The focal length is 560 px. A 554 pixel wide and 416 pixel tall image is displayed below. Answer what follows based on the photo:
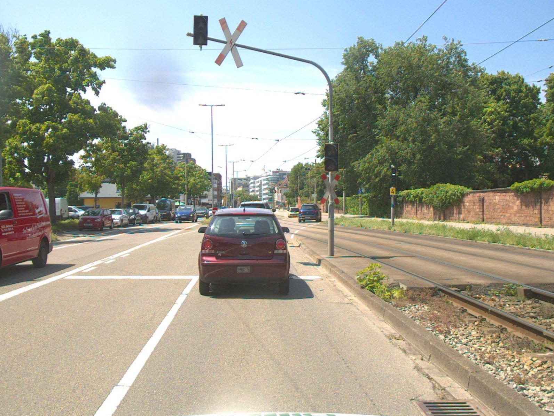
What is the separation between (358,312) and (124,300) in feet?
12.4

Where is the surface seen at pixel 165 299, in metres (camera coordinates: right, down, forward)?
(-1.84, 1.44, 9.27)

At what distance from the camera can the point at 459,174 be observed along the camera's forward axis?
193ft

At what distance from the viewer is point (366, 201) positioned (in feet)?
225

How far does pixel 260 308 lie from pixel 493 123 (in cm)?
7547

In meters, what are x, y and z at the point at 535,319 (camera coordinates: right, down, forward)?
(3.60, 1.49, 7.97)

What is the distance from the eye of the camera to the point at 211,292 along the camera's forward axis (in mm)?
9973

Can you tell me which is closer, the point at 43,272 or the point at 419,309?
the point at 419,309

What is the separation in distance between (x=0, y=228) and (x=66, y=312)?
180 inches

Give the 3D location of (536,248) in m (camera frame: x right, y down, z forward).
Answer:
(7.70, 1.15, 16.94)

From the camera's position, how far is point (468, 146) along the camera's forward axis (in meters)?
52.6

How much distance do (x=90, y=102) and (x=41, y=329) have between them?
97.1 feet

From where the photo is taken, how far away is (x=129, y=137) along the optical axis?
56.9 m

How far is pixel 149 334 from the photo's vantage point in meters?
6.73

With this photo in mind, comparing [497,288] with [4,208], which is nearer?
[497,288]

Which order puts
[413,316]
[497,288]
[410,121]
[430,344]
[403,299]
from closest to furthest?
[430,344] < [413,316] < [403,299] < [497,288] < [410,121]

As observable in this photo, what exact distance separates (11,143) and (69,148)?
419 cm

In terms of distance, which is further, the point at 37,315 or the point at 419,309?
the point at 419,309

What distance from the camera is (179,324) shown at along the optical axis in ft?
24.2

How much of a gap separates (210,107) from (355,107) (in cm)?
1598

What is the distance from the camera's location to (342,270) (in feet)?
40.5

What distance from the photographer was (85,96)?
37948 millimetres

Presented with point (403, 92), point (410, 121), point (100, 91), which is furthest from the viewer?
point (403, 92)
